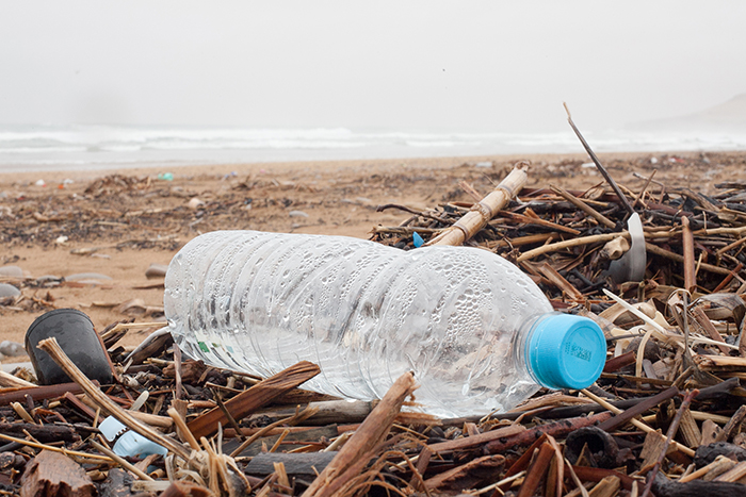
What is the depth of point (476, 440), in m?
1.279
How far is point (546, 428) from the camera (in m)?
1.299
